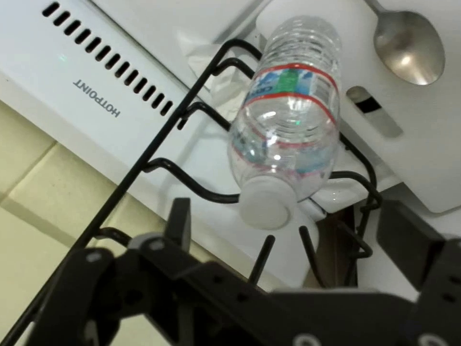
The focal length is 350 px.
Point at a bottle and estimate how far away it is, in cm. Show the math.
Location: (283, 132)
Edges: (233, 121), (337, 124)
Span in the image = sqrt((337 - 233)^2 + (124 - 121)^2) = 104 px
Actual span: about 5.8 cm
Distance from the camera = focal length * actual span / span in the image = 350 * 5.8 / 104 = 19.5 cm
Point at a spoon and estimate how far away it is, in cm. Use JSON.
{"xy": [409, 48], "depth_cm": 27.3}
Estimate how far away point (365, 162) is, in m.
0.397
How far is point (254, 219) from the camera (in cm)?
18.2
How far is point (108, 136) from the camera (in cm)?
31.5
